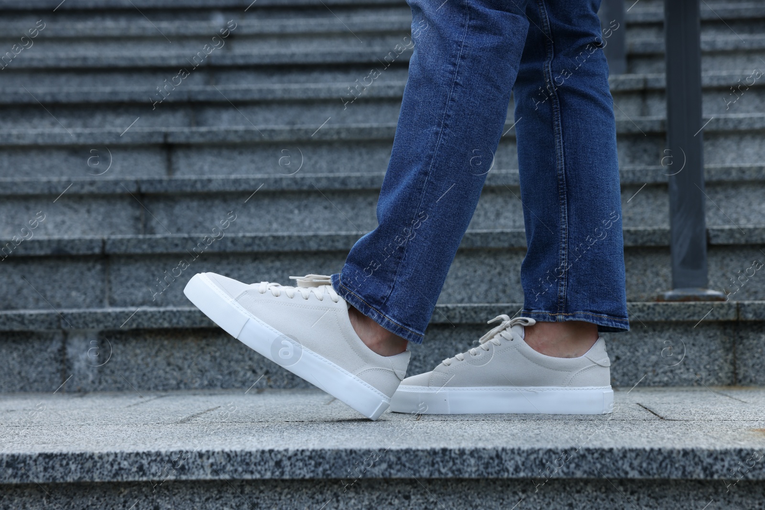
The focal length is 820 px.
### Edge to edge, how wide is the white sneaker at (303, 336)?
Best guess: 4.5 inches.

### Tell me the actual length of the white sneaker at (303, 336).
Probably 10.3 inches.

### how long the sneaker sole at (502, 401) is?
Somewhere around 10.9 inches.

